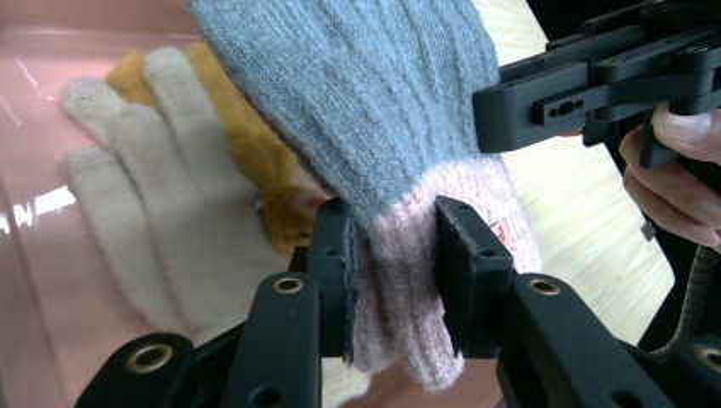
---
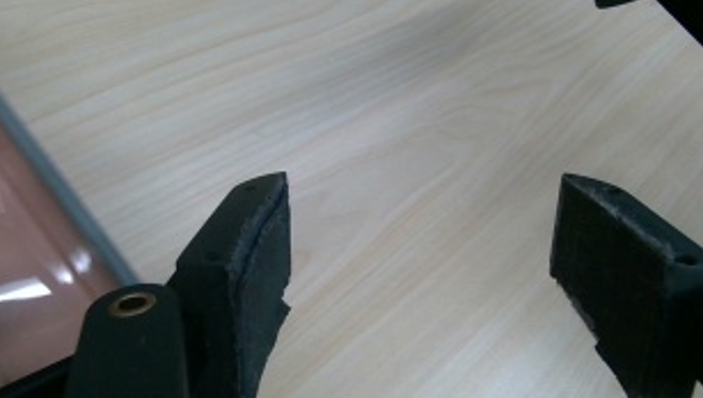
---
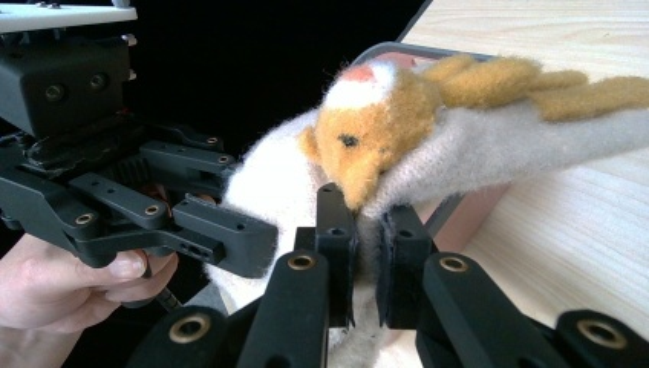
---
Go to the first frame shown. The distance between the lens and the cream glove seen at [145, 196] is 6.4 in.
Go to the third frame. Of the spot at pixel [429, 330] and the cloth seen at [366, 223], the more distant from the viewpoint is the cloth seen at [366, 223].
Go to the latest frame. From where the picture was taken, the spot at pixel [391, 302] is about 3.0 in away.
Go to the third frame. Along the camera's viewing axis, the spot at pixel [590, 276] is 9.3 in out.
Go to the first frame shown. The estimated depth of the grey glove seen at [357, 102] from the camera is 3.6 in.
